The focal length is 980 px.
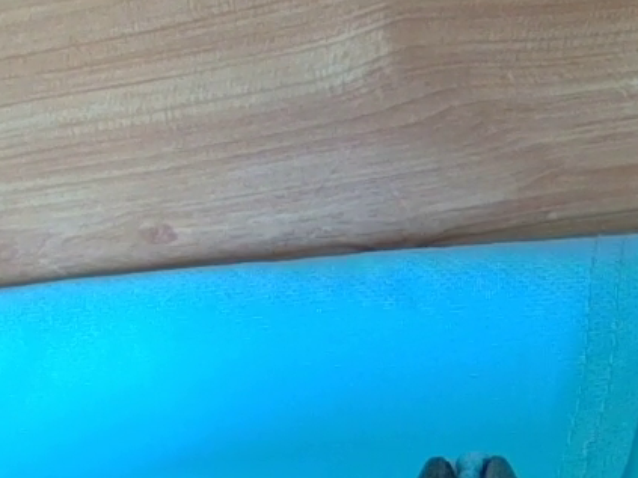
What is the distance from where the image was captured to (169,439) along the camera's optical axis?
0.24 m

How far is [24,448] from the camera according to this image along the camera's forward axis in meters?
0.26

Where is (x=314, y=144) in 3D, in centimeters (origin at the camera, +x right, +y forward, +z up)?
(0.0, 23.3, 2.2)

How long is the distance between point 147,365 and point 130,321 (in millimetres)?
12

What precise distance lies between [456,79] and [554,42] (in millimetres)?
23

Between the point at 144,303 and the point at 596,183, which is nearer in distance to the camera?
the point at 596,183

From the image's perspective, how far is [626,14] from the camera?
206mm

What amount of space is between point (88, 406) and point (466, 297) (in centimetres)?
10.0

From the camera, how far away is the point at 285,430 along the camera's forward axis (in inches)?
9.10

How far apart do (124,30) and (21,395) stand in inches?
3.70

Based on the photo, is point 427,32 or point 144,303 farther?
point 144,303

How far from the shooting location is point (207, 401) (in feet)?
0.78

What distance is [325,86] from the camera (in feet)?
0.76

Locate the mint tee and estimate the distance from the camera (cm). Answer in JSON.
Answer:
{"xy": [92, 403], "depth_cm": 25.0}

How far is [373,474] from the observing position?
221 mm

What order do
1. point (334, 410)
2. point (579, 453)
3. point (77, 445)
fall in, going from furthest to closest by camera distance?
point (77, 445) → point (334, 410) → point (579, 453)

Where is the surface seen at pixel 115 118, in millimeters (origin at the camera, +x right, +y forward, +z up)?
(-47, 249, 28)

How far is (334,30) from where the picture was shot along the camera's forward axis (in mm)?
228
